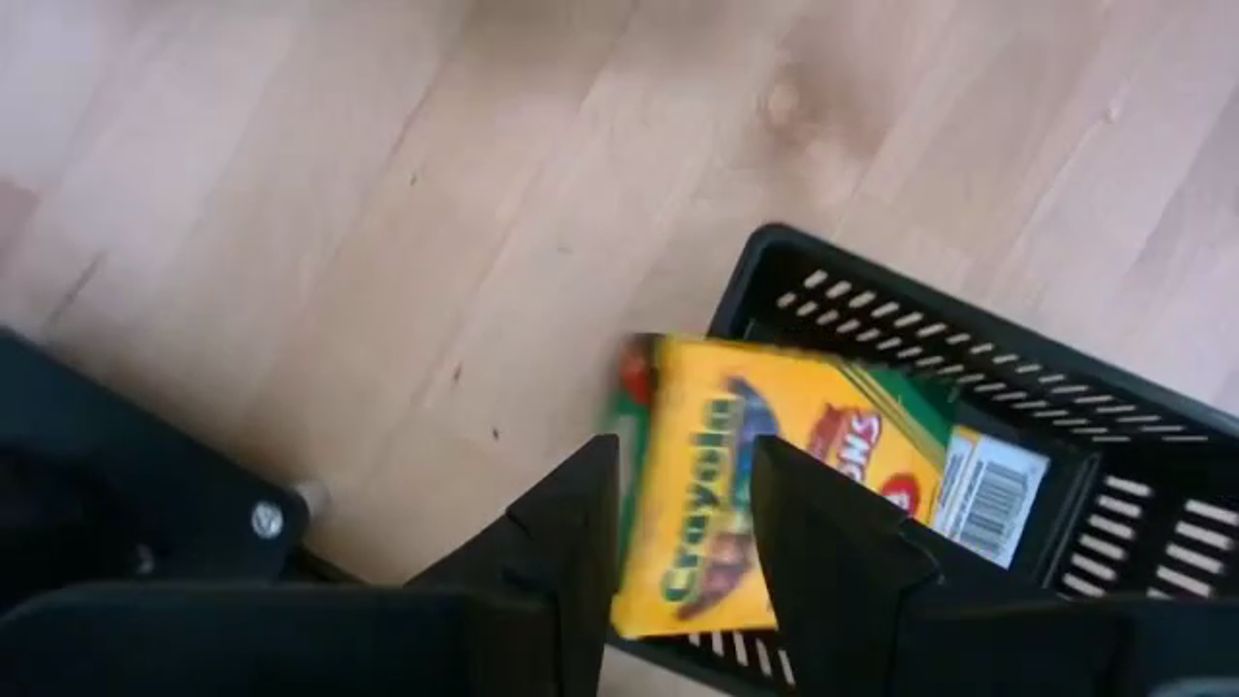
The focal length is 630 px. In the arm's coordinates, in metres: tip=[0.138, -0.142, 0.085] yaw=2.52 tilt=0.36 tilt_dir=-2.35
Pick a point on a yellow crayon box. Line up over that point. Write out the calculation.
Yellow crayon box: pixel (692, 455)
Where the gripper would land: (654, 432)
Offset right in the picture ≈ 0.010 m
Offset up in the picture ≈ -0.007 m
Picture right, in the arm's axes = (cos(yaw), sin(yaw)) = (cos(2.52), sin(2.52)) = (-0.813, 0.582)
Picture up, in the arm's axes = (-sin(yaw), cos(yaw)) = (-0.582, -0.813)
Move = offset right × picture right + offset up × picture up = 0.010 × (-0.813, 0.582) + (-0.007) × (-0.582, -0.813) = (-0.004, 0.012) m
Goal = tip + move = (0.138, -0.142) + (-0.004, 0.012) = (0.134, -0.130) m
Distance to move = √((-0.004)² + 0.012²) = 0.013 m
Lined up before the move (within 0.02 m)? 0.013 < 0.02, so yes
